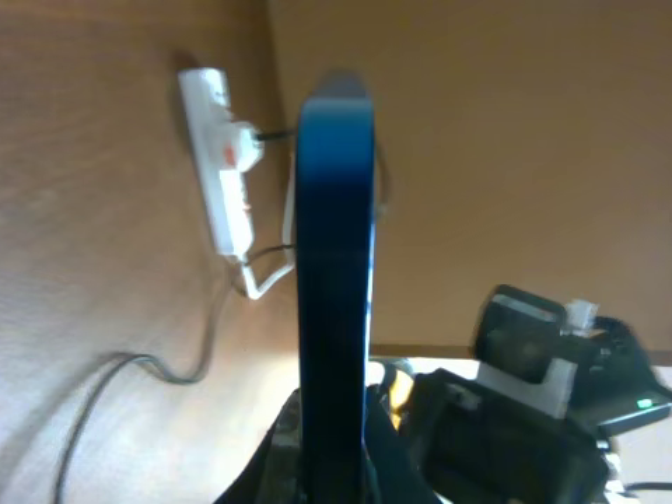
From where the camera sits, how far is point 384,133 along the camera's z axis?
842 mm

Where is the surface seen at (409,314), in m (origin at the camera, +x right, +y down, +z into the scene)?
(0.161, 0.136, 0.991)

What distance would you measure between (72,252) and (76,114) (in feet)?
0.318

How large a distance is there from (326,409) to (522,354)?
210 millimetres

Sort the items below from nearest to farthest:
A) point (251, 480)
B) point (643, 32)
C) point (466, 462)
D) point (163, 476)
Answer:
1. point (251, 480)
2. point (466, 462)
3. point (163, 476)
4. point (643, 32)

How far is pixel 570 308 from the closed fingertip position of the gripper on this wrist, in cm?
19.3

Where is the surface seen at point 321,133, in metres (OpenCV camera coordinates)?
(-0.002, -0.015, 0.058)

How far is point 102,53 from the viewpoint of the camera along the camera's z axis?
35.0 centimetres

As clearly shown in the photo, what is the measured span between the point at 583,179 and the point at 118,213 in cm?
76.9

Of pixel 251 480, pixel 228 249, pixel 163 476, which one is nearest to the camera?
pixel 251 480

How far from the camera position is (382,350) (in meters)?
1.044

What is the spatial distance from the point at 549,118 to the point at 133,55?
670 mm

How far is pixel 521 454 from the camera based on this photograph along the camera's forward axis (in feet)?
0.788

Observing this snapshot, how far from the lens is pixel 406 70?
2.603ft

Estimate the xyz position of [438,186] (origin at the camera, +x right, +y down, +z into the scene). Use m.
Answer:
(0.196, -0.123, 0.861)

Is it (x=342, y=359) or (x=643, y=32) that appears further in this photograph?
(x=643, y=32)

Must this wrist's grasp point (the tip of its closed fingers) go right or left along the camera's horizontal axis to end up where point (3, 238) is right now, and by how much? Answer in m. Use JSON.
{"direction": "left", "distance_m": 0.187}

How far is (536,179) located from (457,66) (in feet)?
0.820

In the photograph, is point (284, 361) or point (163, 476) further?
point (284, 361)

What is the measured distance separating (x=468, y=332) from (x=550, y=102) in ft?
1.603

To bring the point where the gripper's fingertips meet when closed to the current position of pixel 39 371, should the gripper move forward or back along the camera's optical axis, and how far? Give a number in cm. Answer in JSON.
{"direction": "forward", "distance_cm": 18.0}

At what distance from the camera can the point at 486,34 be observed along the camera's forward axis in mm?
748

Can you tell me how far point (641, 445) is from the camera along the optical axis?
2.739m

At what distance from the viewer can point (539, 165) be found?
0.811m

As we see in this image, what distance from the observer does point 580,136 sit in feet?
2.559

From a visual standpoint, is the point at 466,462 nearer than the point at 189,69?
Yes

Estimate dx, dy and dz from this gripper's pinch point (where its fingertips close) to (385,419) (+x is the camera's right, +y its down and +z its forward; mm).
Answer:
(8, -5, -16)
